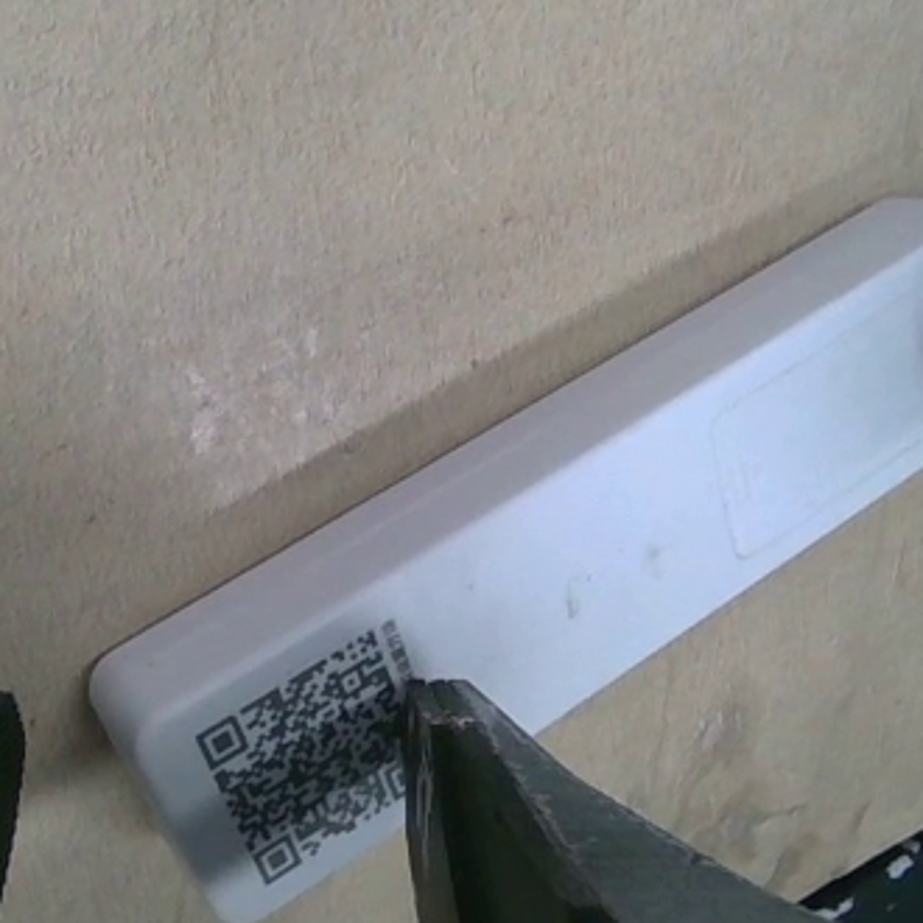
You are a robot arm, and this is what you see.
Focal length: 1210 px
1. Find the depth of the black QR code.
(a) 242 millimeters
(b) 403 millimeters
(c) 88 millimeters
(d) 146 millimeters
(d) 146 millimeters
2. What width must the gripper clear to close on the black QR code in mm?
25 millimeters
